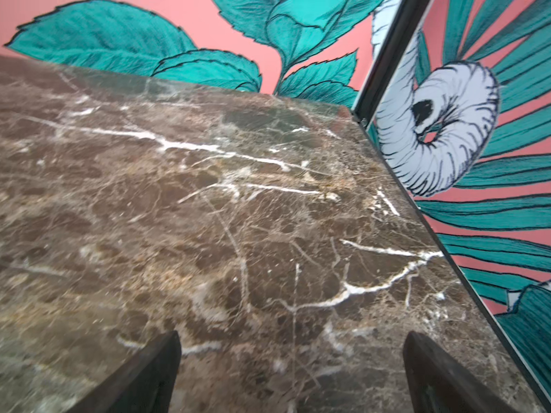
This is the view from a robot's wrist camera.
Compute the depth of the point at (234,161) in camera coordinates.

about 10.5 inches

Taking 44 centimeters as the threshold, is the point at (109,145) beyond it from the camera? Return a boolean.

false

